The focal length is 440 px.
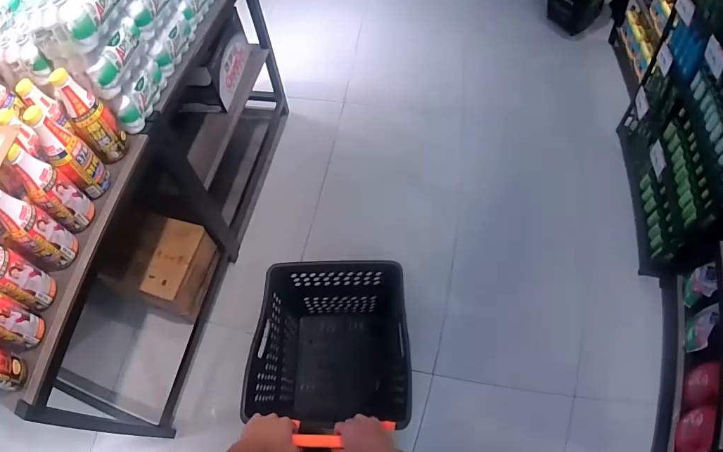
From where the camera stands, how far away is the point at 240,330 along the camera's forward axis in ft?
5.237

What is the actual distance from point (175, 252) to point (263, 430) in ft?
3.018

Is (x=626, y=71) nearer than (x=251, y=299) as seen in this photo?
No

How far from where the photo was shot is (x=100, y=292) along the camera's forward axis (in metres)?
1.526

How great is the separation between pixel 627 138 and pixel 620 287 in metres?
0.799

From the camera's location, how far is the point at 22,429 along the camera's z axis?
1284mm

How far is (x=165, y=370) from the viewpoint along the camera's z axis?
142.9 cm

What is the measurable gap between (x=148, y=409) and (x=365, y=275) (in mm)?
915

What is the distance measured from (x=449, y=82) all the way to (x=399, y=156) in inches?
21.20

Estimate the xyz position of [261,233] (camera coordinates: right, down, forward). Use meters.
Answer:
(-0.426, 0.031, 1.832)

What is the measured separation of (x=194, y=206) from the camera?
1.373 meters

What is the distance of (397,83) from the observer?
2165 millimetres

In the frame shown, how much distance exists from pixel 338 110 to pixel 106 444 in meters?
1.846

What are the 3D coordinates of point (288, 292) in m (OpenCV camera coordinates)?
(-0.210, 0.195, 1.247)

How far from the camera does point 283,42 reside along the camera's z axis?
8.069ft

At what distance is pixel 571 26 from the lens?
2.309 m

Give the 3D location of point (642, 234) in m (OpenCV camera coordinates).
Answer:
(1.318, 0.032, 1.694)

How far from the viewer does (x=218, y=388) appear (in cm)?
147.1

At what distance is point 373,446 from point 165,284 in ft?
3.211
